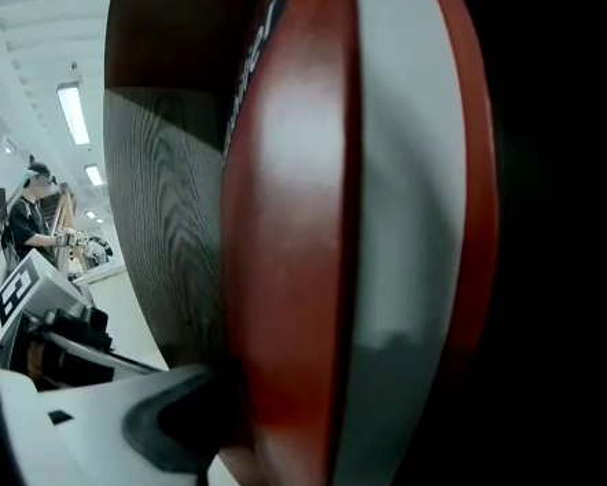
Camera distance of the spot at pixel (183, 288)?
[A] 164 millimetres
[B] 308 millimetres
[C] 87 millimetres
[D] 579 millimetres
A
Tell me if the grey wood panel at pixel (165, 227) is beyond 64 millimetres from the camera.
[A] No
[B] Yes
B
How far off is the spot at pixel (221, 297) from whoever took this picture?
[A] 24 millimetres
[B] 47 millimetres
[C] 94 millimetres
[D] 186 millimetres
D
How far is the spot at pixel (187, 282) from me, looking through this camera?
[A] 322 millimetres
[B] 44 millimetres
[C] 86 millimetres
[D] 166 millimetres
D
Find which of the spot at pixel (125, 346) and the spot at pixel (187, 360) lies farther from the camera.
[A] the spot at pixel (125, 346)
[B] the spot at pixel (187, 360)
A
